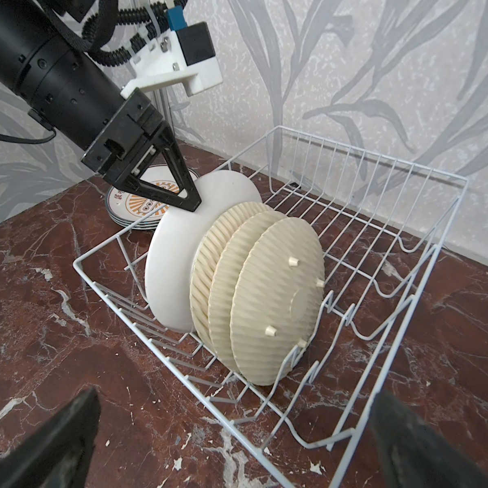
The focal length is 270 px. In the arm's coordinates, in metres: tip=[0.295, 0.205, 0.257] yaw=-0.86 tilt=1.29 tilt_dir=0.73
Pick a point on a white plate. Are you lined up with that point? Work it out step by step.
White plate: at (226, 188)
Going straight down, the gripper lands: below the picture
Error right in the picture ≈ -0.014 m
Error up in the picture ≈ 0.234 m
Picture right, in the arm's axes = (cos(yaw), sin(yaw)) = (cos(-0.86), sin(-0.86)) = (0.652, -0.758)
Picture up, in the arm's axes = (-sin(yaw), cos(yaw)) = (0.758, 0.652)
Move = error right × picture right + error up × picture up = -0.014 × (0.652, -0.758) + 0.234 × (0.758, 0.652) = (0.168, 0.163) m
New position = tip + move = (0.295, 0.205) + (0.168, 0.163) = (0.463, 0.368) m
Distance to move = √(0.168² + 0.163²) = 0.234 m
Lined up (within 0.02 m)? 0.234 ≥ 0.02, so no
